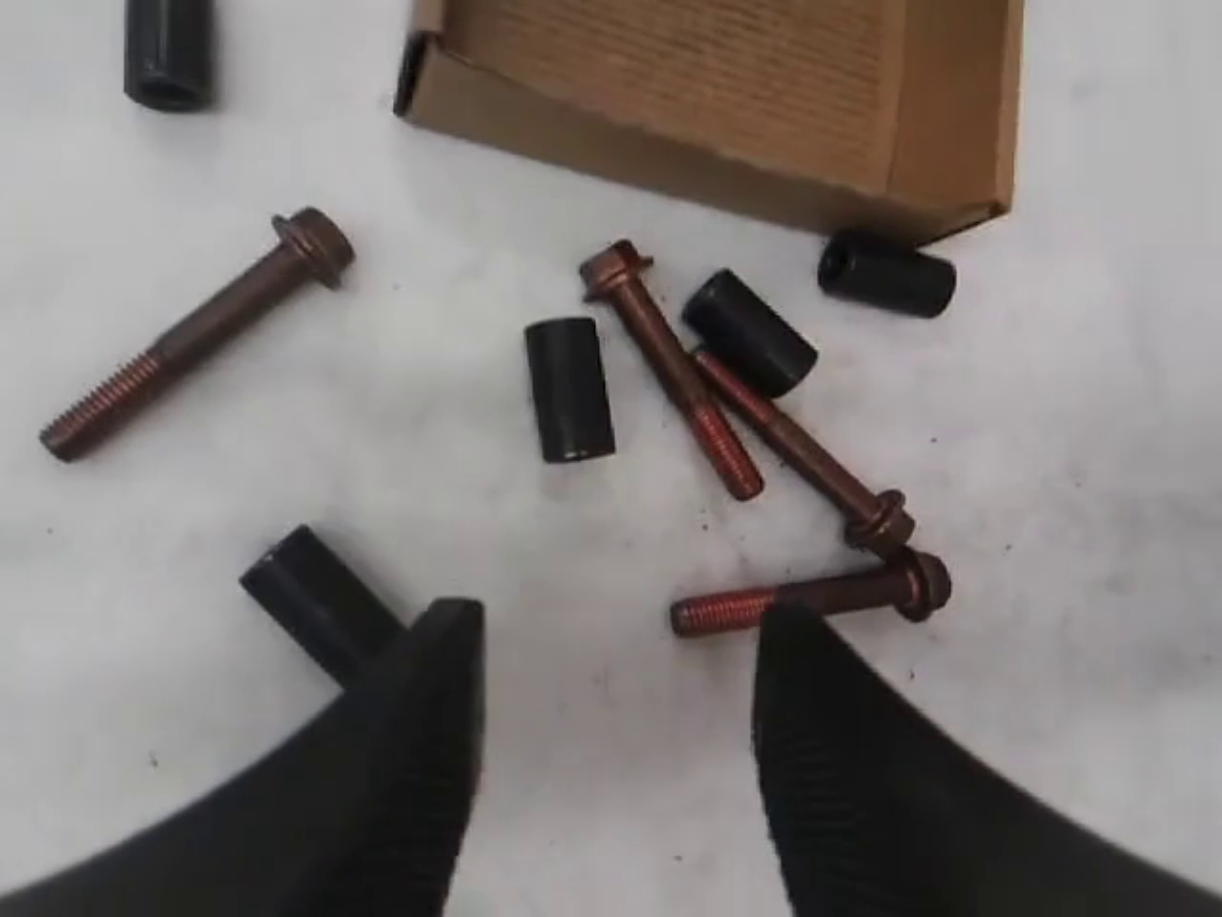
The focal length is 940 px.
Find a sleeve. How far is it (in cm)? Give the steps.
Position in the image: (316, 597)
Edge pixels: (290, 636), (354, 573)
Apparent size = √((354 − 290)² + (636 − 573)²) = 90 px
True size ≈ 1.8 cm
Distance from the camera = focal length × true size ÷ apparent size = 940 × 1.8 ÷ 90 = 18.8 cm
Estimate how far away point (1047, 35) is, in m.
0.315
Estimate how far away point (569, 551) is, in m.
0.230
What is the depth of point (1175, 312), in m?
0.313
